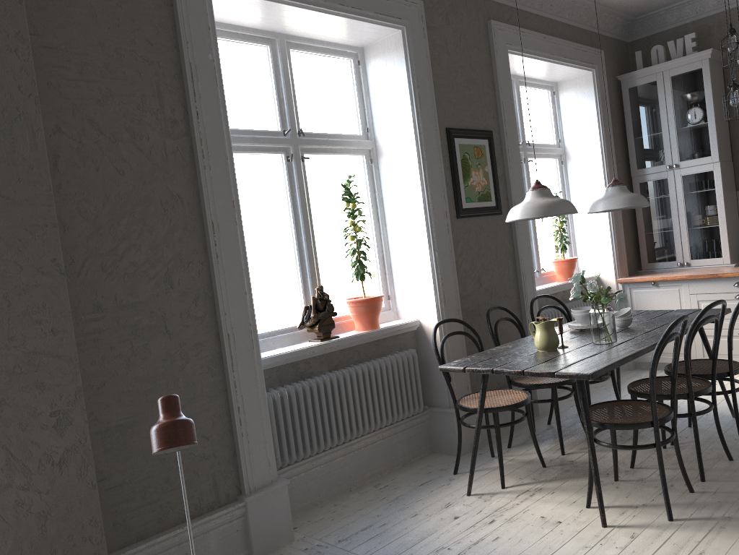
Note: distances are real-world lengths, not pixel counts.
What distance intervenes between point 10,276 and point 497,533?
2328 mm

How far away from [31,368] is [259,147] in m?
1.87

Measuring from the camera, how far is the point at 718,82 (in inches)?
224

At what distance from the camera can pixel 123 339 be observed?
8.97ft

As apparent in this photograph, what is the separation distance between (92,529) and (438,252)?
2.51m

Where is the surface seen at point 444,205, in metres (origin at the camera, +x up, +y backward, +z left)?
(0.47, -4.23, -0.32)

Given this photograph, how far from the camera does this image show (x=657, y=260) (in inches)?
240

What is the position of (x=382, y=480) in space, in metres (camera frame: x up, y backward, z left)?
(-1.24, -3.89, 0.09)

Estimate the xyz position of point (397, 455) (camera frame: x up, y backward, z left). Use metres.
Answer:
(-1.14, -4.11, 0.00)

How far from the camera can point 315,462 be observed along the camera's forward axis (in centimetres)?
362

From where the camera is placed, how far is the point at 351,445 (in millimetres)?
3811

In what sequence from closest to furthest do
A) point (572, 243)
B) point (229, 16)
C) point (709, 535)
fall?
point (709, 535), point (229, 16), point (572, 243)

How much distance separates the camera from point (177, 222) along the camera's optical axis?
293 centimetres

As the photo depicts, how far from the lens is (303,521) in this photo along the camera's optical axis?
3.44 m

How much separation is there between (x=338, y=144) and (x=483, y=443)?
2224 mm

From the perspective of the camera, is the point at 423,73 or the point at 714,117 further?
the point at 714,117

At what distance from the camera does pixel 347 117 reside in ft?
29.5

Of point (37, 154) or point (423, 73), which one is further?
point (423, 73)

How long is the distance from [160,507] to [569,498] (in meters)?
1.99

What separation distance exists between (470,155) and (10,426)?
3238mm

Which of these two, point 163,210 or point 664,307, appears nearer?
point 163,210

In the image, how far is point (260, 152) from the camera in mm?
3745

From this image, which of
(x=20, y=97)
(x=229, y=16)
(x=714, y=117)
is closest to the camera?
(x=20, y=97)
